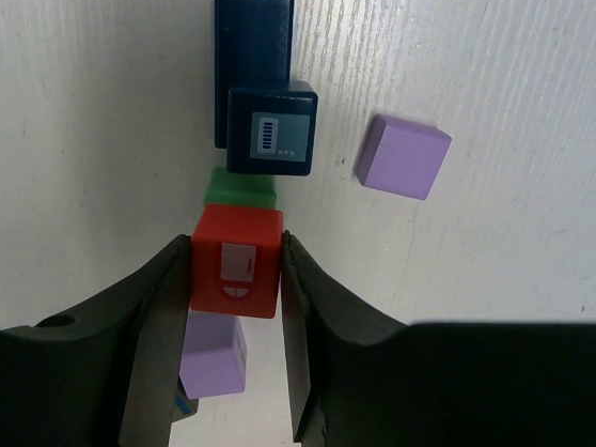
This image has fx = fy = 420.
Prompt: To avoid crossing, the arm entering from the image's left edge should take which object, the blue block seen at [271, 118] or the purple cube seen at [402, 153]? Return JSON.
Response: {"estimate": "the blue block"}

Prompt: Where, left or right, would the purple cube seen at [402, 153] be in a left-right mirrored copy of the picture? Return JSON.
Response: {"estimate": "left"}

